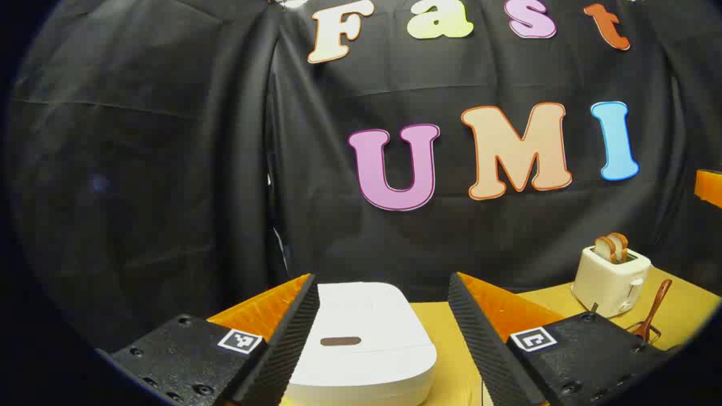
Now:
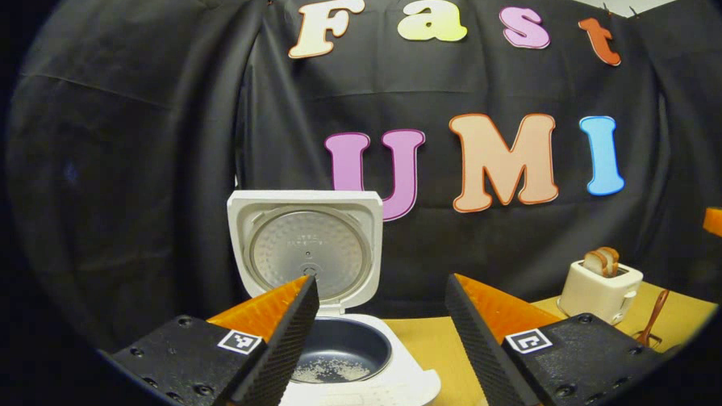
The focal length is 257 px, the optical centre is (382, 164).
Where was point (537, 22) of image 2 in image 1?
[542, 11]
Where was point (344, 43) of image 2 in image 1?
[359, 45]
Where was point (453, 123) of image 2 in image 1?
[465, 116]
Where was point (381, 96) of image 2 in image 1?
[396, 94]
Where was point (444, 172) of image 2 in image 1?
[459, 162]
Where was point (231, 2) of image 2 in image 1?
[246, 15]
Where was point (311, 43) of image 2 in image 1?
[328, 47]
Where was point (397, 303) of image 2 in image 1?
[420, 288]
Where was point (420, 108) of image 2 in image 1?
[434, 103]
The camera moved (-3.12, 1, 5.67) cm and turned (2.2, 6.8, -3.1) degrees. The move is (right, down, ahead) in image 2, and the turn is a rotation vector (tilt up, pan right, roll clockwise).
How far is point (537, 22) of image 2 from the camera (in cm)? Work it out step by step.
Same point in image 1: (542, 11)
Lens distortion: too large to triangulate
Depth ≈ 66.8 cm
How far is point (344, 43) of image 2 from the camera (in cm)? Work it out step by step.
Same point in image 1: (359, 45)
Lens distortion: too large to triangulate
Depth ≈ 78.7 cm
